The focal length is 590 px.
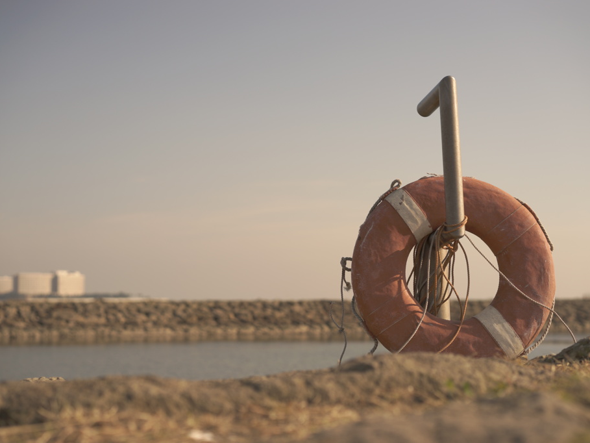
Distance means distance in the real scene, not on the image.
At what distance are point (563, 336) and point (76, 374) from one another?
13.2 meters

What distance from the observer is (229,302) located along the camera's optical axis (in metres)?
16.8

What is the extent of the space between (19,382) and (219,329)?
13263mm

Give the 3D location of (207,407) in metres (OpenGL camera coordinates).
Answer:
(-0.27, -0.56, -1.80)

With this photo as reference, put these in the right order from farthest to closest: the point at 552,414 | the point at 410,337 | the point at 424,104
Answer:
the point at 424,104 → the point at 410,337 → the point at 552,414

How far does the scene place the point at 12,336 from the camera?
45.3ft

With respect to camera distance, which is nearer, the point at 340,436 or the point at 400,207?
the point at 340,436

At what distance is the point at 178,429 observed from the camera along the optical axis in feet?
5.40

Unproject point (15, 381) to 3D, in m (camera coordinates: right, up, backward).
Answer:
(-1.07, -0.61, -2.28)

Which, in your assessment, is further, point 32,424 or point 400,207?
point 400,207

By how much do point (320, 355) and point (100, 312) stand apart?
21.5 feet

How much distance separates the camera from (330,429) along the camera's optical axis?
1.52 m

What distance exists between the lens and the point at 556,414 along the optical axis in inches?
52.6

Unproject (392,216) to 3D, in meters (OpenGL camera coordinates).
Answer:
(0.63, 0.03, -3.80)

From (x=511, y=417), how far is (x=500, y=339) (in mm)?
2347

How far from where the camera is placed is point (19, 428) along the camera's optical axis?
1666mm

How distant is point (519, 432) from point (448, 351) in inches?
93.1

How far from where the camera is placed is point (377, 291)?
3.64 metres

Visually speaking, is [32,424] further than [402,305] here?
No

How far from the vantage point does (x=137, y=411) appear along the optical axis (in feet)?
5.71

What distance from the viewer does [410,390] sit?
197 cm

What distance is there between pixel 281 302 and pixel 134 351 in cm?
603

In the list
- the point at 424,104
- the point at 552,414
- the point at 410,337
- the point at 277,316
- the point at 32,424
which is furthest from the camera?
the point at 277,316
